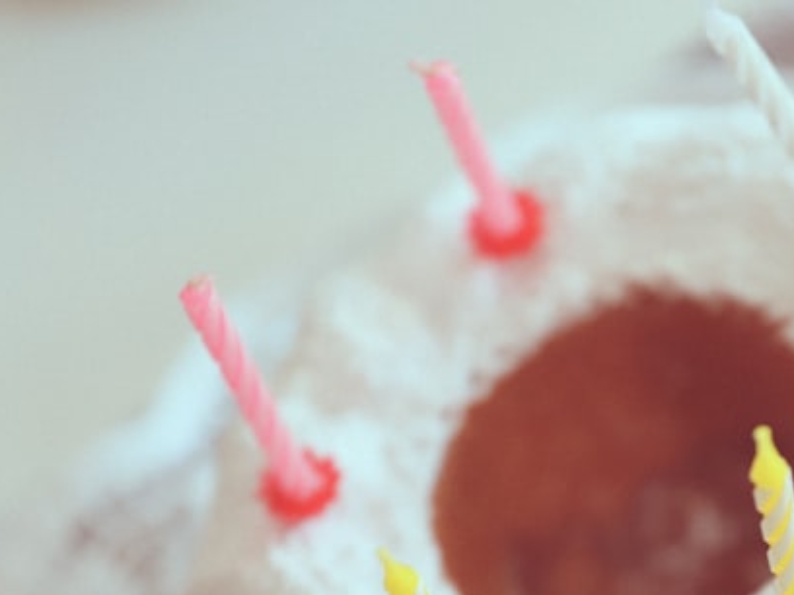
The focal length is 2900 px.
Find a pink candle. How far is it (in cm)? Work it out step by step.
Location: (242, 378)
Edge pixels: (191, 280), (314, 512)
Size in the image = √((314 − 191)² + (512 − 280)²) = 263 px
Real size ≈ 5.2 cm
Distance = focal length × real size / size in the image = 2900 × 5.2 / 263 = 57.3 cm
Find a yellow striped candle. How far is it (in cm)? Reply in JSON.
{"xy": [787, 555], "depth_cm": 50.2}
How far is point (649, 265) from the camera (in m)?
0.613
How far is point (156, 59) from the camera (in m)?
0.813
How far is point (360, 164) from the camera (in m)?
0.789
